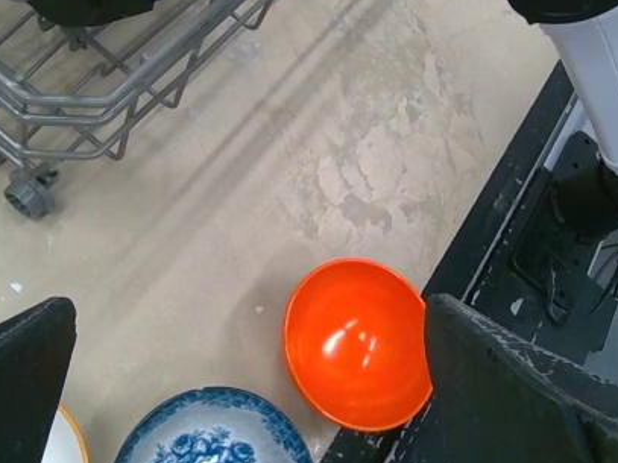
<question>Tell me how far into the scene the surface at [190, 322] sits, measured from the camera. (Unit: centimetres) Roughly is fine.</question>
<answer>41</answer>
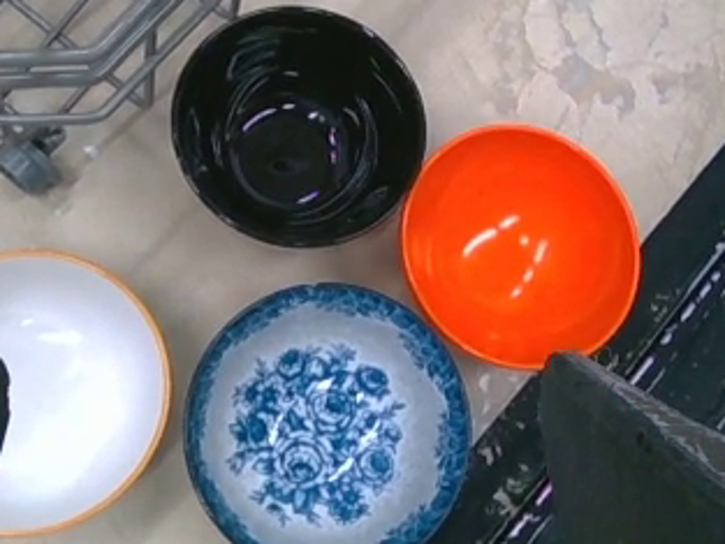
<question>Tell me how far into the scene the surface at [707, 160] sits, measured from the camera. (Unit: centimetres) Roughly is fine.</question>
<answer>51</answer>
